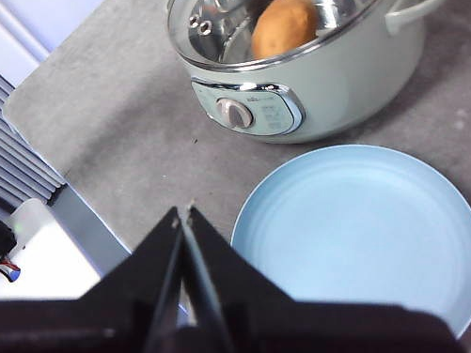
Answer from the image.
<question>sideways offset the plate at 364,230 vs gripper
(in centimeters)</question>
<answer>15.8 to the right</answer>
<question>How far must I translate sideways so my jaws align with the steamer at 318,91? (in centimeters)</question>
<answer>12.0 to the right</answer>
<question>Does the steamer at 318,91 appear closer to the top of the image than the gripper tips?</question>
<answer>yes</answer>
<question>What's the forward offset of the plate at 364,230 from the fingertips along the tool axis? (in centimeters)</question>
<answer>20.0</answer>
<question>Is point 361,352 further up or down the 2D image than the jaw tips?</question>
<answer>down</answer>
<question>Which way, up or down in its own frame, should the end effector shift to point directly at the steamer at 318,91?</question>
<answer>down</answer>
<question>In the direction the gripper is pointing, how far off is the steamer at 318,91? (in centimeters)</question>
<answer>24.9</answer>
